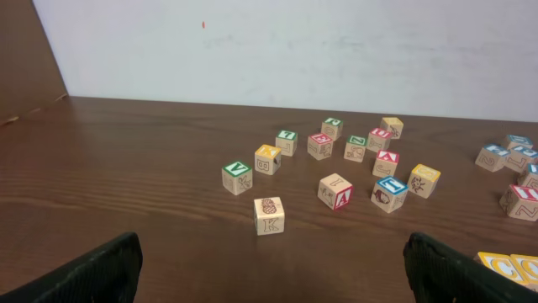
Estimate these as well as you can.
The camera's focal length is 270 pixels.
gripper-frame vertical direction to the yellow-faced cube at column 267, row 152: down
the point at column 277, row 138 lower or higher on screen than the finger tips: higher
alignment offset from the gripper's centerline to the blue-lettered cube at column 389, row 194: 14.5 cm right, 11.9 cm down
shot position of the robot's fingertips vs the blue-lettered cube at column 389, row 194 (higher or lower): lower
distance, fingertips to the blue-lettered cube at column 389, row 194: 27.8 cm
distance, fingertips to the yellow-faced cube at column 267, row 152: 30.5 cm
